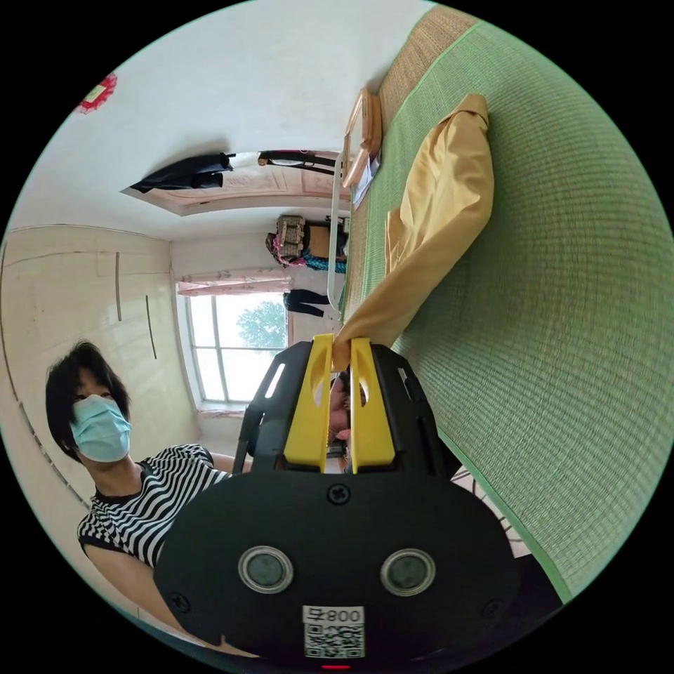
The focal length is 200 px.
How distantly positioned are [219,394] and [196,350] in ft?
4.44

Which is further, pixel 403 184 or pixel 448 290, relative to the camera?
pixel 403 184

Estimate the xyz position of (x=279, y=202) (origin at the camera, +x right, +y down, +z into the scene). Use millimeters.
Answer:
(-823, -1886, 2160)

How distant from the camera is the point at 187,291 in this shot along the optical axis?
3.45m

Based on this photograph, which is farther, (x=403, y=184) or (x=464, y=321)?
(x=403, y=184)

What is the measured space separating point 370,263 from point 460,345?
2.062 feet

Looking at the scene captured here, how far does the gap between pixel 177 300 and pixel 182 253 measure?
1049 mm

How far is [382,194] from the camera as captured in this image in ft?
2.08

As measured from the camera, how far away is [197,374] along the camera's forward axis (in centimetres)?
435.2

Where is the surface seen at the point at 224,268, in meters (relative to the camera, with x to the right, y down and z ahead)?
(-2.342, -1.508, 3.373)

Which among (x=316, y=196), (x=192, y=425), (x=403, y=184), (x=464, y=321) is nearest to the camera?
(x=464, y=321)

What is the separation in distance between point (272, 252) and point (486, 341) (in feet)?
11.39

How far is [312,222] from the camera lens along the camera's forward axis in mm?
2824

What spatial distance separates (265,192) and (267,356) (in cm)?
340.3

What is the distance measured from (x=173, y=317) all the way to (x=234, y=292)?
5.736ft

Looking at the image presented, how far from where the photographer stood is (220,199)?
1970 mm

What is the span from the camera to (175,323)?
3631mm

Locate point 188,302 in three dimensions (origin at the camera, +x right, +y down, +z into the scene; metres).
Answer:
(-3.581, -0.963, 3.749)

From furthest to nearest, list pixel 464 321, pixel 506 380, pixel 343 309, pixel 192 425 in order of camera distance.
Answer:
pixel 192 425 > pixel 343 309 > pixel 464 321 > pixel 506 380

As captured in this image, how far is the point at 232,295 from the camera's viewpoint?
143.50 inches

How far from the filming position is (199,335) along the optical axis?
13.290 ft

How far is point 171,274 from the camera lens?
3170mm

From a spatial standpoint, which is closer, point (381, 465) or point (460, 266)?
point (381, 465)
